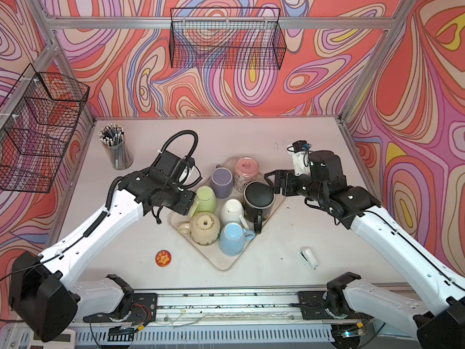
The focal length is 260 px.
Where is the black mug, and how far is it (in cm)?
(257, 204), 82.6 cm
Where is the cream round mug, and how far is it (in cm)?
(203, 228), 80.5 cm
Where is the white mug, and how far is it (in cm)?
(232, 211), 82.2 cm
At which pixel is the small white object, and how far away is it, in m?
(306, 252), 0.819 m
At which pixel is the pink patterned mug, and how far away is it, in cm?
(246, 168), 91.9 cm
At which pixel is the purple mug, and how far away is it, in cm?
(221, 178), 92.9 cm
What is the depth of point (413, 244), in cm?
46.6
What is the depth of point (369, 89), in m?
1.089
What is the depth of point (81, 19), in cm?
91.2
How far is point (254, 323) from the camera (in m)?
0.734
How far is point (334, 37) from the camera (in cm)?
98.2
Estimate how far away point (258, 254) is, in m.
0.849
